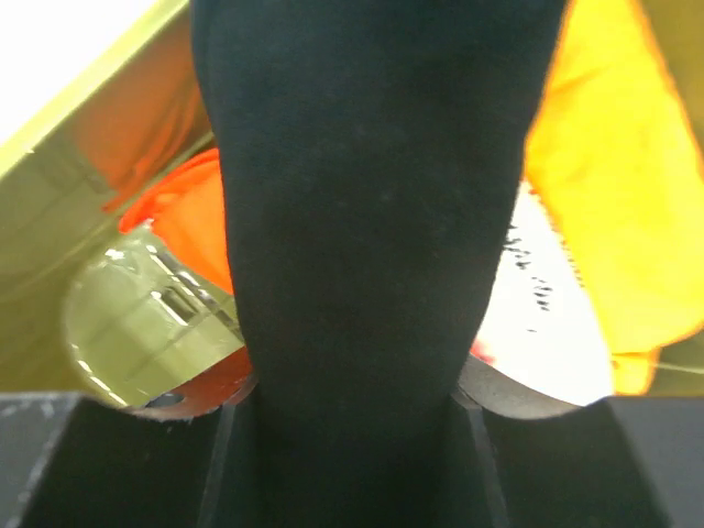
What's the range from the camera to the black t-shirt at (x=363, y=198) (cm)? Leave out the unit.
8

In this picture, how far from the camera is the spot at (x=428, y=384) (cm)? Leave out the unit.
8

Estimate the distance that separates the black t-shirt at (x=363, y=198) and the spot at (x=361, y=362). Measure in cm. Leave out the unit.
3

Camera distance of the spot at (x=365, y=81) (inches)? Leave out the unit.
3

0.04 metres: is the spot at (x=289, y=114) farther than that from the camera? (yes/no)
yes

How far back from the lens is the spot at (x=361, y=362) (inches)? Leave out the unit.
3

